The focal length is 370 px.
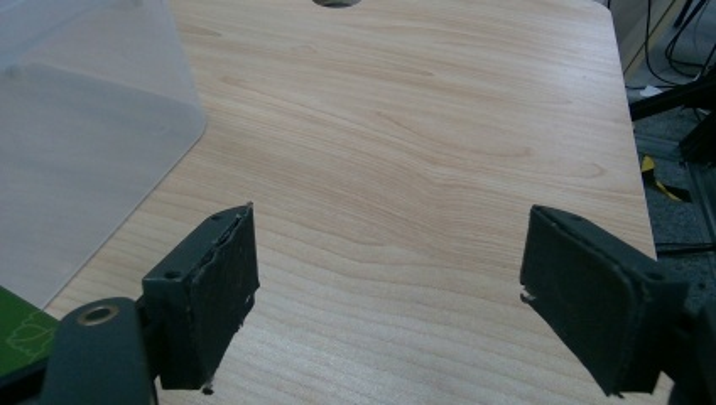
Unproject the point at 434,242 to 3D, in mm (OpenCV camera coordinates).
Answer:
(39, 20, 182)

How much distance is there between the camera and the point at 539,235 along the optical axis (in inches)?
3.50

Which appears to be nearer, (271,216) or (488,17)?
(271,216)

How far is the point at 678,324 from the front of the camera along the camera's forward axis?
0.063 m

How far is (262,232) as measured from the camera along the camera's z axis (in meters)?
0.185

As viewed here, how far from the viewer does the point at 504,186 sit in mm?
206

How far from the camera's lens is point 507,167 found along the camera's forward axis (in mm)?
215

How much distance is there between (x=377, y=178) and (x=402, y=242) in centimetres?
4.4

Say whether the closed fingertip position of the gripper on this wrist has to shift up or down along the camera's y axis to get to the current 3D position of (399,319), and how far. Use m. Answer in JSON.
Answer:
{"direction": "down", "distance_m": 0.044}

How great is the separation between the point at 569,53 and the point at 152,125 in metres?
0.310

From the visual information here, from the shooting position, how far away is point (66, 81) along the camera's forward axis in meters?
0.142

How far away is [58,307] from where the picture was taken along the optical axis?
6.24 inches

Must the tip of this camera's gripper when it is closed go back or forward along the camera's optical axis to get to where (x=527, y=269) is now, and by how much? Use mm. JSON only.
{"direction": "back", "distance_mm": 18}

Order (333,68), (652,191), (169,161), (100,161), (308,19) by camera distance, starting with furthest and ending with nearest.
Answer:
(652,191) → (308,19) → (333,68) → (169,161) → (100,161)

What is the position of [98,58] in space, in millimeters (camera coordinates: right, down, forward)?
(-107, -60, 151)

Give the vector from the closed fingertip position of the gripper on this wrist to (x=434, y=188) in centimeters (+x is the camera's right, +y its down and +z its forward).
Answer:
(3.4, -1.4, 9.2)

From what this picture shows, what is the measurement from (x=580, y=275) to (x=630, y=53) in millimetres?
1535

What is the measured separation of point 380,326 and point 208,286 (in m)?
0.102

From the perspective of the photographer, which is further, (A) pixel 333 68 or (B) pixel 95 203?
(A) pixel 333 68

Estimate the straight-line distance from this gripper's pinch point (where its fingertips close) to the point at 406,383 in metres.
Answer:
0.072

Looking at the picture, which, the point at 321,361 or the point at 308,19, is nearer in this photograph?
the point at 321,361

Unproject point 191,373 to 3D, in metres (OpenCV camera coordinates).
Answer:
(-0.031, 0.032, 0.068)

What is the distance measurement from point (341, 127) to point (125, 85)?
0.118m

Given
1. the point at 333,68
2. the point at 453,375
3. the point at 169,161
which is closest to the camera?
the point at 453,375

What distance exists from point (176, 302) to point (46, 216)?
0.131m

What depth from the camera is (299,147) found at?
8.75 inches

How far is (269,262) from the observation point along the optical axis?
0.174 m
